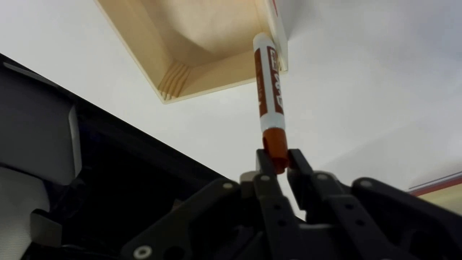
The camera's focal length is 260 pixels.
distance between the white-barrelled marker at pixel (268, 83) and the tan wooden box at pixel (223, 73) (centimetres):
9
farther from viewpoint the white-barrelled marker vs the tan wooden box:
tan wooden box
